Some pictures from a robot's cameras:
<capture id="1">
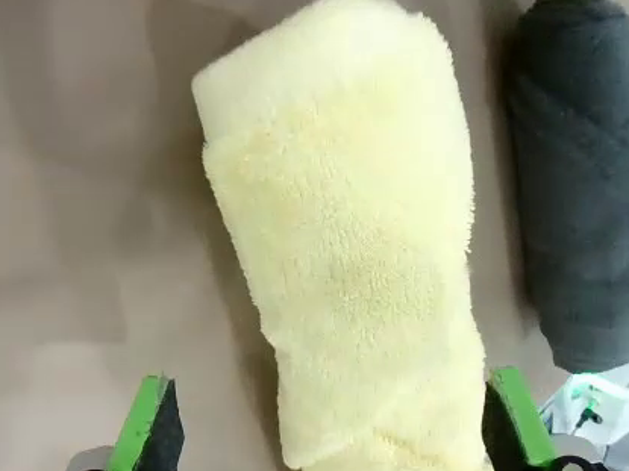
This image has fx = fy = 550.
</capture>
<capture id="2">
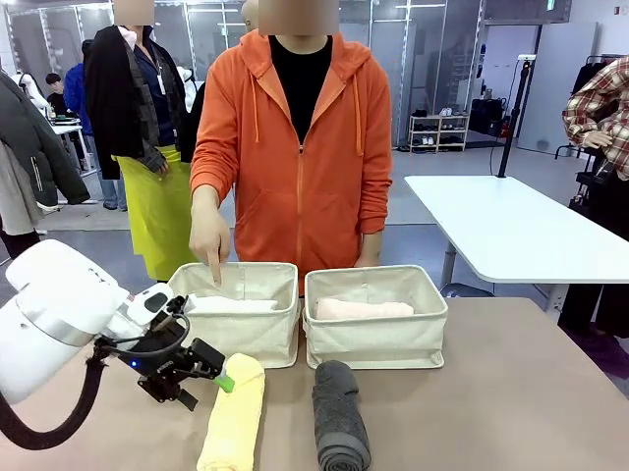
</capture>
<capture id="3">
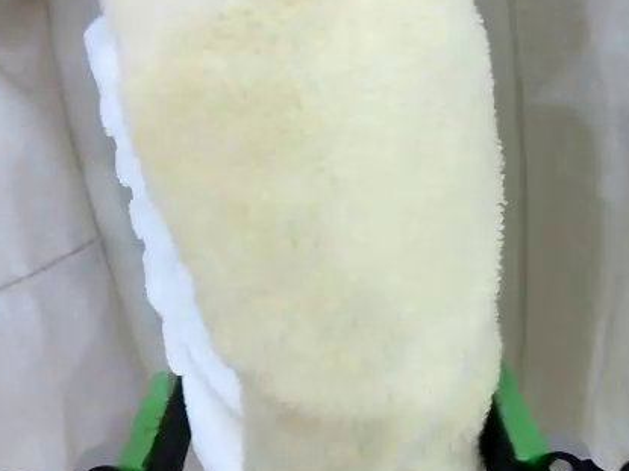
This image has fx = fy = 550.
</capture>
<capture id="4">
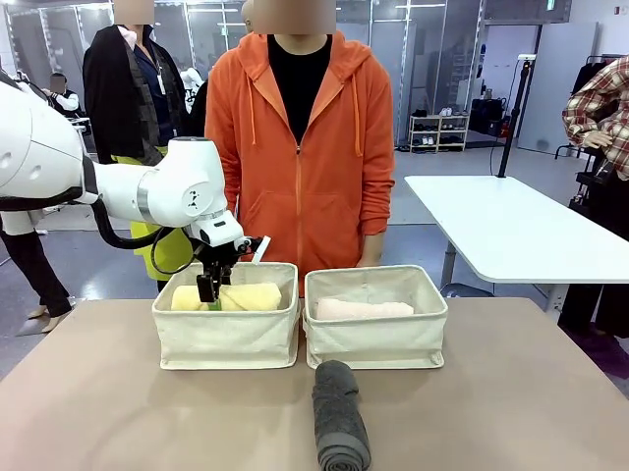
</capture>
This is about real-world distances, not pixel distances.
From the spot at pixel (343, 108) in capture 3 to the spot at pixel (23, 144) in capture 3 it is 15.9cm.
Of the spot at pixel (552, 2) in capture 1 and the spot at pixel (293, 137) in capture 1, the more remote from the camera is the spot at pixel (552, 2) in capture 1.
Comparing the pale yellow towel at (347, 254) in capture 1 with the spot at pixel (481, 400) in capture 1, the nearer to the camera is the pale yellow towel at (347, 254) in capture 1.
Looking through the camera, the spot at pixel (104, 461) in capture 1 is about 10.5cm away.
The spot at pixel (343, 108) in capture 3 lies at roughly 9.3cm from the camera.
